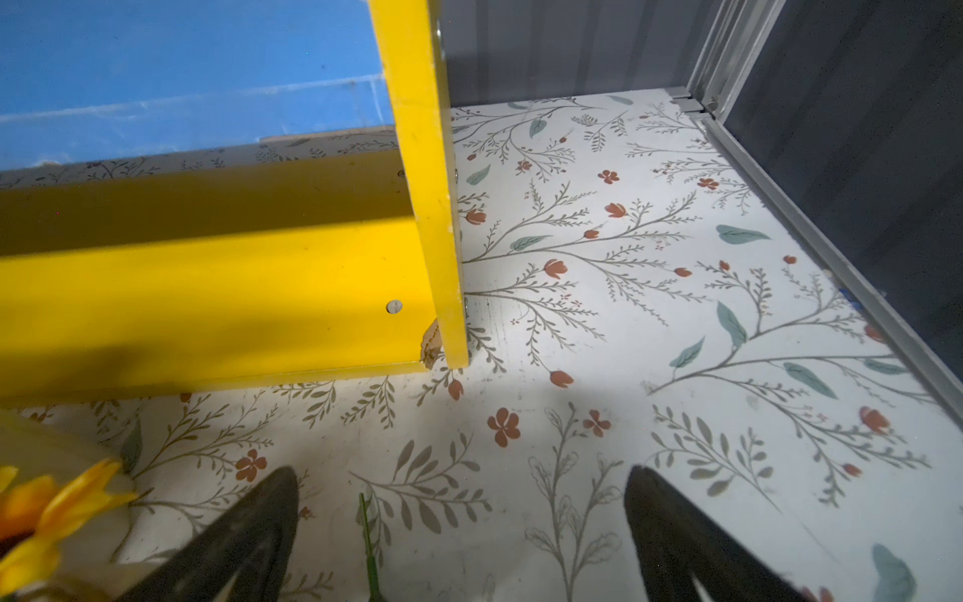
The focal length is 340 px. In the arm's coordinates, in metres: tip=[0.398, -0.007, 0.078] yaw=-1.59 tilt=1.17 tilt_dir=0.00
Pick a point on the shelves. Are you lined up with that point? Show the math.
Shelves: at (437, 234)
Where the gripper would land if lowered straight down: (476, 529)
Gap right in the image ≈ -0.010 m
Gap up in the image ≈ 0.067 m
Image right, in the arm's axes = (cos(yaw), sin(yaw)) = (cos(-1.59), sin(-1.59)) = (-0.019, -1.000)
Image up, in the arm's axes = (-sin(yaw), cos(yaw)) = (1.000, -0.019)
Move = gap right × image right + gap up × image up = -0.010 × (-0.019, -1.000) + 0.067 × (1.000, -0.019) = (0.067, 0.009) m
New position = tip + move = (0.398, -0.007) + (0.067, 0.009) = (0.465, 0.002) m
Distance to move = √(0.067² + 0.009²) = 0.068 m
Lined up (within 0.02 m)? 0.068 ≥ 0.02, so no
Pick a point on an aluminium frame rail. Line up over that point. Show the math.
Aluminium frame rail: at (834, 250)
Where the gripper would land if lowered straight down: (476, 529)
Gap right in the image ≈ 0.277 m
Gap up in the image ≈ 0.172 m
Image right, in the arm's axes = (cos(yaw), sin(yaw)) = (cos(-1.59), sin(-1.59)) = (-0.019, -1.000)
Image up, in the arm's axes = (-sin(yaw), cos(yaw)) = (1.000, -0.019)
Move = gap right × image right + gap up × image up = 0.277 × (-0.019, -1.000) + 0.172 × (1.000, -0.019) = (0.167, -0.280) m
New position = tip + move = (0.398, -0.007) + (0.167, -0.280) = (0.565, -0.287) m
Distance to move = √(0.167² + (-0.280)²) = 0.326 m
Already lined up (within 0.02 m)? 0.326 ≥ 0.02, so no
